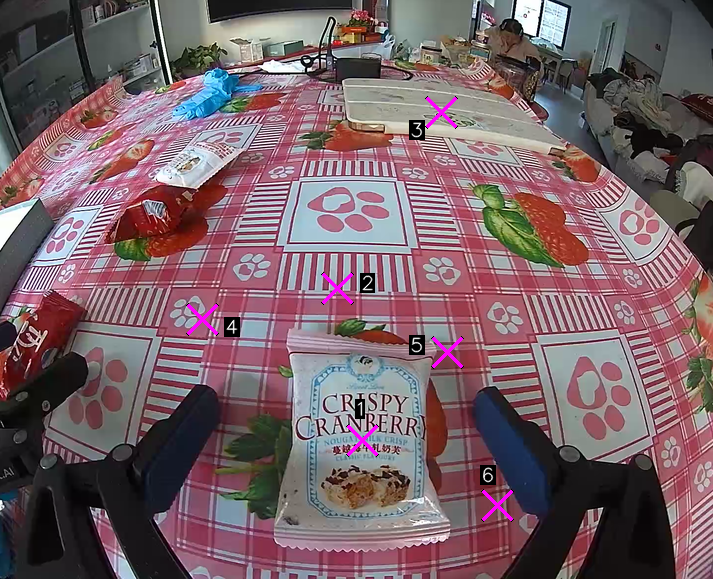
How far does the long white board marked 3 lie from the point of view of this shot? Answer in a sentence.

In camera coordinates, the long white board marked 3 has a depth of 0.273 metres.

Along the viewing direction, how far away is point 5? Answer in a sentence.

The distance between the lens and point 5 is 0.125 metres.

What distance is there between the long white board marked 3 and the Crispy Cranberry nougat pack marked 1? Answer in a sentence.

Going straight from the long white board marked 3 to the Crispy Cranberry nougat pack marked 1 covers 0.312 metres.

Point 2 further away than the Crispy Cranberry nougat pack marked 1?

yes

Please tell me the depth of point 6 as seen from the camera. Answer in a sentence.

The estimated depth of point 6 from the camera is 0.084 metres.

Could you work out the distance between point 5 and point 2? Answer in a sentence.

From point 5 to point 2 it is 0.058 metres.

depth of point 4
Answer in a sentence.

Point 4 appears at a camera distance of 0.130 metres.

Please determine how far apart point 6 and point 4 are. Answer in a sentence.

The distance from point 6 to point 4 is 0.151 metres.

